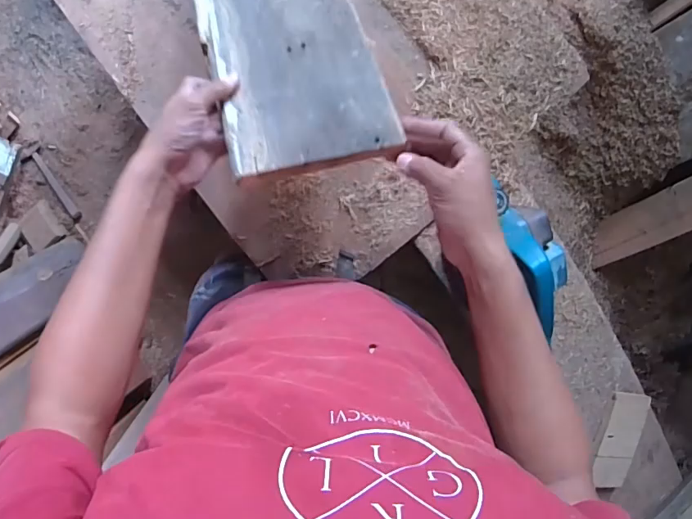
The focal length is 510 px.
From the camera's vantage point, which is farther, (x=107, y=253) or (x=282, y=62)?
(x=282, y=62)

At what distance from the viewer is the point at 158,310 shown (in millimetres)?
1370

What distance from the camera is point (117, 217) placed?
1.393ft

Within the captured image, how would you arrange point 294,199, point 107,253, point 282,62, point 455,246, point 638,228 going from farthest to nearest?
point 638,228, point 294,199, point 282,62, point 455,246, point 107,253

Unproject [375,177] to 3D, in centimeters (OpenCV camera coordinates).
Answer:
(4.3, -11.7, 71.8)

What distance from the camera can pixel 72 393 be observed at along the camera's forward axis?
0.360m

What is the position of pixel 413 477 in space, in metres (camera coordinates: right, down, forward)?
(0.038, 0.116, 0.251)

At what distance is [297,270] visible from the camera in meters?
0.716

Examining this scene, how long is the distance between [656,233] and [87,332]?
1196mm

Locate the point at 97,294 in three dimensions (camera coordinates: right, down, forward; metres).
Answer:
(-0.214, 0.033, 0.400)

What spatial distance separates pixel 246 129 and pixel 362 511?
384mm

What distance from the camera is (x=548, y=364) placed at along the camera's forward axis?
1.445 ft

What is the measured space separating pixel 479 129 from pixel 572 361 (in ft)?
1.332

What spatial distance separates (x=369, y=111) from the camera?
19.61 inches

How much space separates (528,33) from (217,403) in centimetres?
72.4

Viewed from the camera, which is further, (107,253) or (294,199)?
(294,199)

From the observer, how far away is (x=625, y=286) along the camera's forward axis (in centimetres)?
120.2

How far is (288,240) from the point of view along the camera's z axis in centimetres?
71.9

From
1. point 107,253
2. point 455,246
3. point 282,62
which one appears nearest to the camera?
point 107,253

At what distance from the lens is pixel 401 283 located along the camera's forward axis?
1.388m

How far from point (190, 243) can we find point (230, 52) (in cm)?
90.8

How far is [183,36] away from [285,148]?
1.168ft
